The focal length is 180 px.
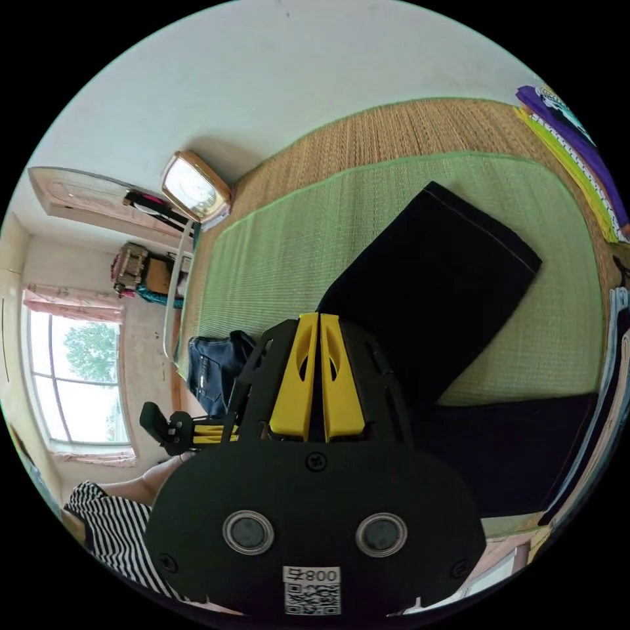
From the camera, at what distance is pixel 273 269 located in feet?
1.716

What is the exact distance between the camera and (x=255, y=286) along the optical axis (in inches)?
22.32

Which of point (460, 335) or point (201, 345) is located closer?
point (460, 335)

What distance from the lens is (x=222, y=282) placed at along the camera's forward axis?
0.721 m

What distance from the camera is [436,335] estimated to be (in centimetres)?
23.8

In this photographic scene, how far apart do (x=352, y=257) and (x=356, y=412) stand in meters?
0.354

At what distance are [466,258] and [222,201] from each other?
3.488 feet

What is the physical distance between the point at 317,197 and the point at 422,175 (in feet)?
0.911

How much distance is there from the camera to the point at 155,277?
2052mm

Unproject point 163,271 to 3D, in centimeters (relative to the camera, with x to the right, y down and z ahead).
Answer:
(-227.0, -74.3, 216.3)

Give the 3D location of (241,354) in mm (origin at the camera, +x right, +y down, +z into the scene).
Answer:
(-215, 99, 516)

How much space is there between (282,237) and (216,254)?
494 millimetres

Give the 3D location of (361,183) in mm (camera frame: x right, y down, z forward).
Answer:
(113, -328, 363)

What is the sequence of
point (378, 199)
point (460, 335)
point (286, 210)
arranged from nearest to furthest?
point (460, 335) < point (378, 199) < point (286, 210)

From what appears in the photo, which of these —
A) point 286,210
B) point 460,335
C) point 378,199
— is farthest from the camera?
point 286,210

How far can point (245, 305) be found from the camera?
594 millimetres

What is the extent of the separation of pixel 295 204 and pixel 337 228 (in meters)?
0.202

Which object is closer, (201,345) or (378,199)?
(378,199)

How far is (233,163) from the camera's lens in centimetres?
68.6

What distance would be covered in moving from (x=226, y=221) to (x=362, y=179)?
2.374 ft

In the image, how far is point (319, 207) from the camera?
43.6 centimetres

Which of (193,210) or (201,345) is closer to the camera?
(201,345)

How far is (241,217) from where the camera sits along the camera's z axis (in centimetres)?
69.9
